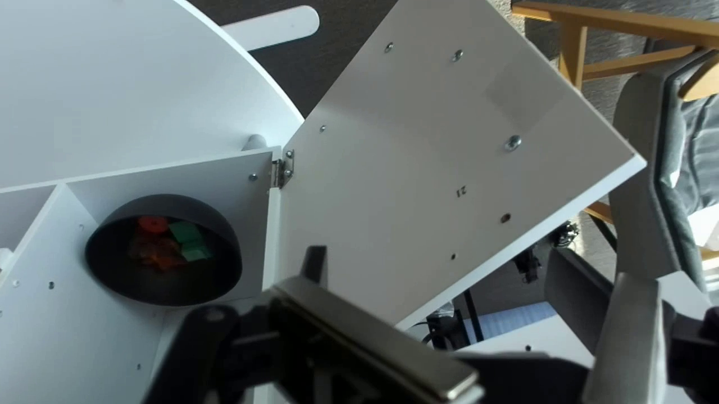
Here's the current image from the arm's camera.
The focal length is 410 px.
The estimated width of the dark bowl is 0.170m.
